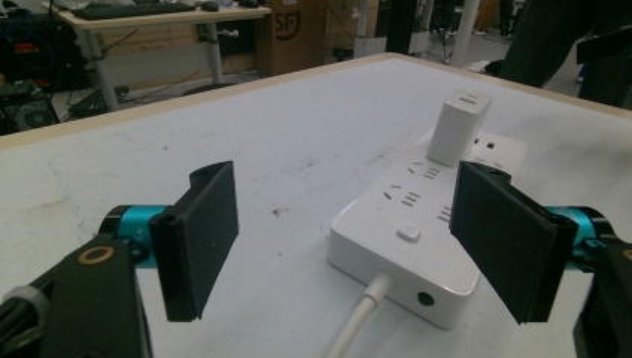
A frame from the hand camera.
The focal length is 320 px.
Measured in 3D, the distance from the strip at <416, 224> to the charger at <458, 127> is 0.092 m.
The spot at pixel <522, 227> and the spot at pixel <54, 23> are 2.821 m apart.
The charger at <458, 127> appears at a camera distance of 0.246 m.
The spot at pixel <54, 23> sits 2.061 m from the camera.
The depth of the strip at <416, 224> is 0.203 m.
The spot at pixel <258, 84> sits 0.514 m from the camera.
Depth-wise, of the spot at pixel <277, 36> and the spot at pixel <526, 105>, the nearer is the spot at pixel <526, 105>.
